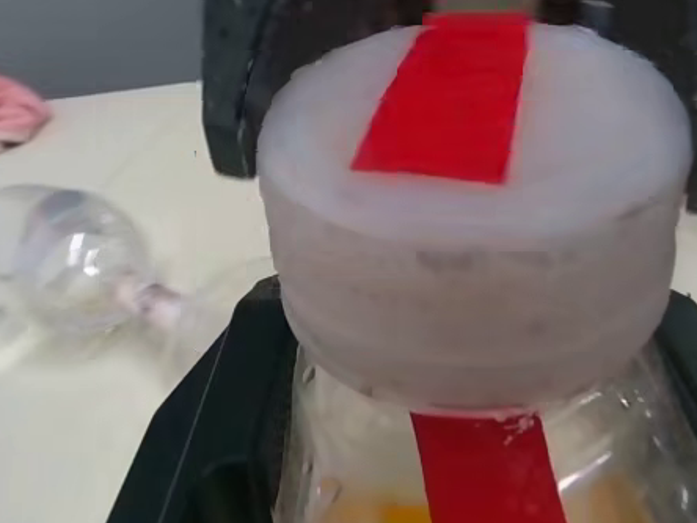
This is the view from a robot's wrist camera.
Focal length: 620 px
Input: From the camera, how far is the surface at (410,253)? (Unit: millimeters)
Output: Approx. 53 millimeters.
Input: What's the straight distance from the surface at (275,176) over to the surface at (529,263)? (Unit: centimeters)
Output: Approx. 2.5 centimeters.
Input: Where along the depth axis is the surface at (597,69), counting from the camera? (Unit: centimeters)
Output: Approx. 6.5 centimeters.
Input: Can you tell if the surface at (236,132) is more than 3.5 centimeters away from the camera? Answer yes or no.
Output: Yes.
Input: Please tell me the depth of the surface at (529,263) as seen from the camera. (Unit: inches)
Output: Approx. 2.1 inches.
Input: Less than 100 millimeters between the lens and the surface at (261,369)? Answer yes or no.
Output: Yes.
